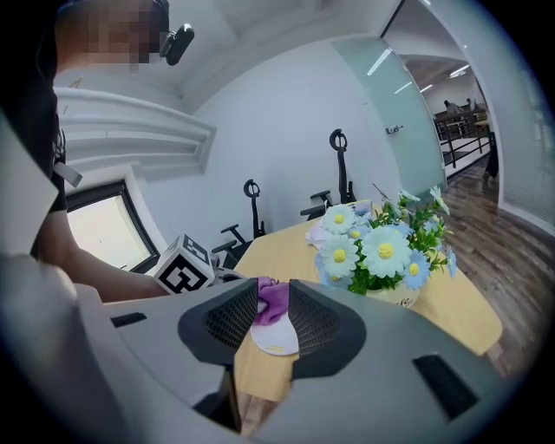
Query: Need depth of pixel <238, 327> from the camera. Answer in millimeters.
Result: Approximately 72 millimeters.
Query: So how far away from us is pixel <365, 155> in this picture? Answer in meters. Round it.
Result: Approximately 1.26 meters.
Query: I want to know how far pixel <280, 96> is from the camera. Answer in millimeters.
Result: Approximately 1231 millimeters.
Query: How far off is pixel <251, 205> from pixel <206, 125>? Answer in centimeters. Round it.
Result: Approximately 122 centimeters.
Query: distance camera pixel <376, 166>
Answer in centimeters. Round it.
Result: Approximately 127 centimeters.
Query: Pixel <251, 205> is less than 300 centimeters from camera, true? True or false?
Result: True.
